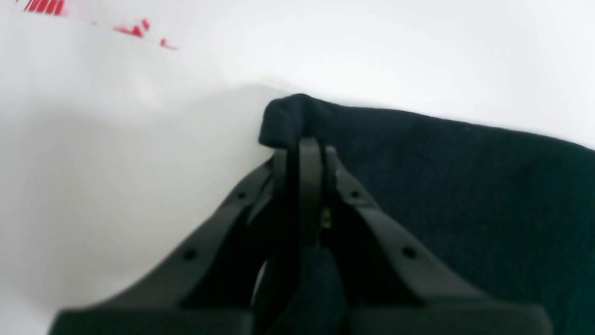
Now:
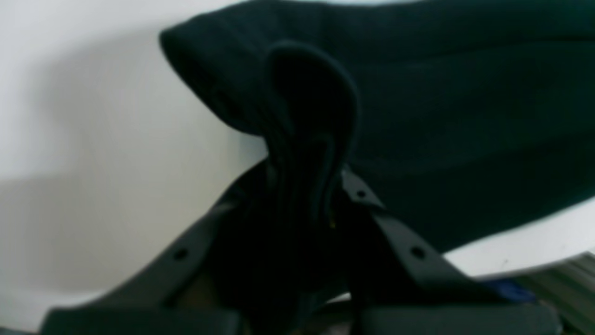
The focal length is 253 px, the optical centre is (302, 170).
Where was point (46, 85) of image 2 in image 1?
out of view
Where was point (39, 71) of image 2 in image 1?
out of view
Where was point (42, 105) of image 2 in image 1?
out of view
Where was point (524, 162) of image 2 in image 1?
out of view
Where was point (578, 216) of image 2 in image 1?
out of view
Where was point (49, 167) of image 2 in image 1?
out of view
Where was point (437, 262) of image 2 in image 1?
on the gripper
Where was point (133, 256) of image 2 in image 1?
out of view
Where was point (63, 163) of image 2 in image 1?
out of view
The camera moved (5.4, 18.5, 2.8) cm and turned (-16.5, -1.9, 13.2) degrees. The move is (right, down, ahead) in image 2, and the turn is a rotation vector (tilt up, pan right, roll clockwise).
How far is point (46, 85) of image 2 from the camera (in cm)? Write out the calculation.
Same point in image 1: out of view, so can't triangulate
Depth by eye ≈ 11.4 cm
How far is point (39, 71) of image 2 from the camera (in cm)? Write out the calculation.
Same point in image 1: out of view, so can't triangulate
Depth by eye ≈ 11.3 cm
